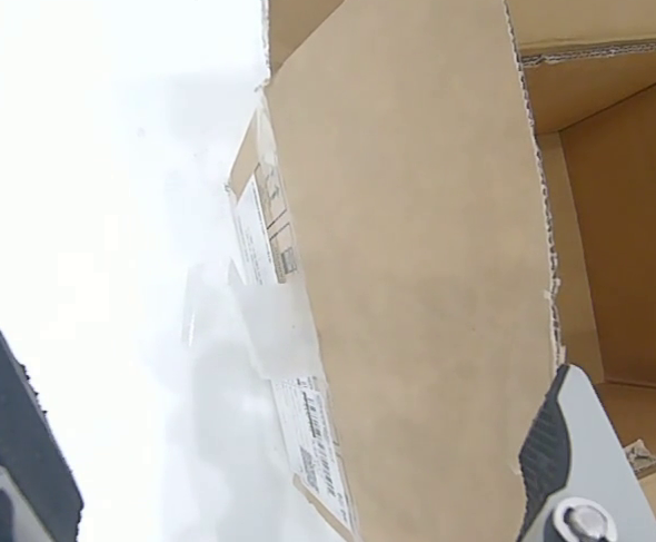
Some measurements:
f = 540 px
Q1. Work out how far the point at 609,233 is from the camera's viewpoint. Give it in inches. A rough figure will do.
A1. about 19in

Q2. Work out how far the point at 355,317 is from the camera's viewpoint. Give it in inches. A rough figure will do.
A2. about 9in

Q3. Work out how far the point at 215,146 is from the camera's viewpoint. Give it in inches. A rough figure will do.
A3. about 16in

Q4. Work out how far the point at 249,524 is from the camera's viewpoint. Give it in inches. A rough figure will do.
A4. about 15in

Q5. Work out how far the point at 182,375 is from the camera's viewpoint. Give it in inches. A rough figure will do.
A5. about 15in

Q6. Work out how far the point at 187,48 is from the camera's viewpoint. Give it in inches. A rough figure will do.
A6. about 16in

